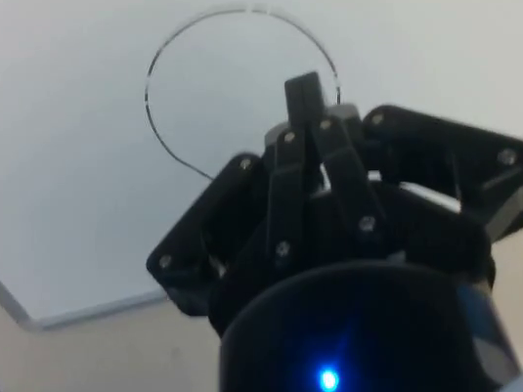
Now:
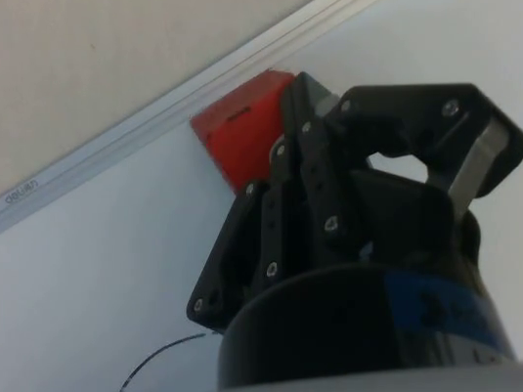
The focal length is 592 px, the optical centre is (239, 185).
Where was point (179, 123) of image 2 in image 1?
out of view
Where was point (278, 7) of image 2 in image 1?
out of view
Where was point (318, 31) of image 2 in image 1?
out of view
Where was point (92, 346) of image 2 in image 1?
[143, 2]
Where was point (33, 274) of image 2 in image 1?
out of view
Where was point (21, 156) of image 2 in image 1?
out of view
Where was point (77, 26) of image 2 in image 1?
out of view
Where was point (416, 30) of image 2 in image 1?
out of view
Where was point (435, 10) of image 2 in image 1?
out of view
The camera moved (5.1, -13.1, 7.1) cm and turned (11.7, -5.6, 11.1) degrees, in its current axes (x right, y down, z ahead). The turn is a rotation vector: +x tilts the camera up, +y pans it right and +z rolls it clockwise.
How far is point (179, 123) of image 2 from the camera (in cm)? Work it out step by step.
Match in image 1: out of view, so can't triangulate
Depth by eye ≈ 31.5 cm
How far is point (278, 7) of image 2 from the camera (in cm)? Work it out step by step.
Match in image 1: out of view, so can't triangulate
Depth by eye ≈ 29.1 cm
